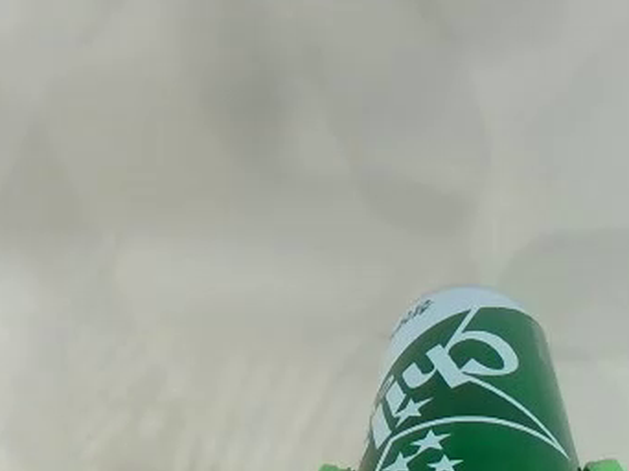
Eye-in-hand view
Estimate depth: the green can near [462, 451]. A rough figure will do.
about 11 cm

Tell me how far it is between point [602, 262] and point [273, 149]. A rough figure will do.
about 13 cm

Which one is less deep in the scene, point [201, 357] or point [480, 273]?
point [480, 273]

